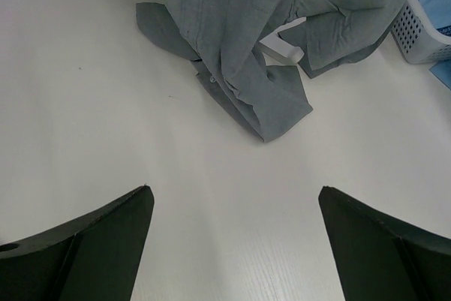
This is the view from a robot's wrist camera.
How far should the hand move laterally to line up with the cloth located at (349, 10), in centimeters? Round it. right by 13 cm
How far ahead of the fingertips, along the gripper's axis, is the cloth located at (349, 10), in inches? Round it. 11 in
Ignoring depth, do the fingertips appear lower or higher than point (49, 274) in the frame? higher
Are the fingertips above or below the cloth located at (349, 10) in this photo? below
